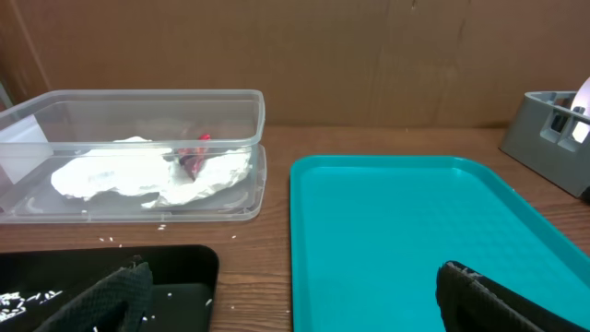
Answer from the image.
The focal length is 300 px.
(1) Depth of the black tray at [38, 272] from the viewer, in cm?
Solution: 26.1
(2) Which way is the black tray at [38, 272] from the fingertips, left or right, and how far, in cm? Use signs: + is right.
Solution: -22.7
